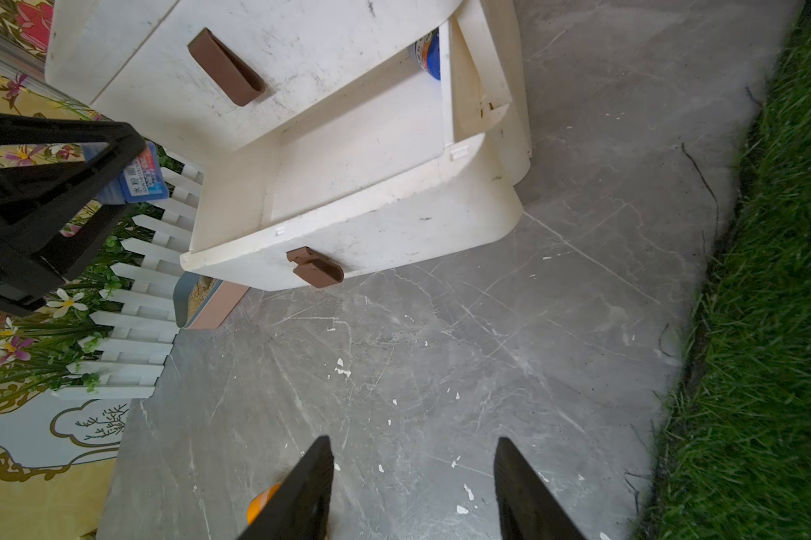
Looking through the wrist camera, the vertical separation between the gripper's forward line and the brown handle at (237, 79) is eleven centimetres up.
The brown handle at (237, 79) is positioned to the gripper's left.
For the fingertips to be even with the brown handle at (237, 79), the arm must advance seventeen centimetres.
